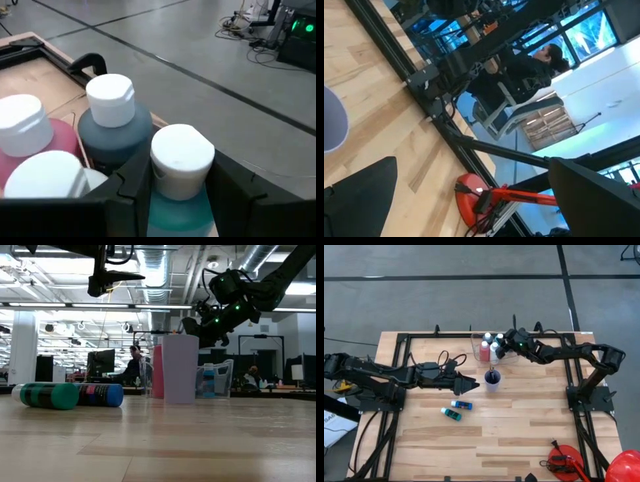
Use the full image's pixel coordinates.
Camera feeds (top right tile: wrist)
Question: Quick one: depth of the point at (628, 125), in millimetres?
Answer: 4339 mm

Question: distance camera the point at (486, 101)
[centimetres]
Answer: 223.1 cm

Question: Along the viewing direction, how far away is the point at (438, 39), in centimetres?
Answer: 276.9 cm

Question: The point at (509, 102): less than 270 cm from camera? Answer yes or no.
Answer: yes

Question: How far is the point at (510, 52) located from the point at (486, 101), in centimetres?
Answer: 48.6 cm

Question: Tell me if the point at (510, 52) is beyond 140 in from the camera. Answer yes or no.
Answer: no

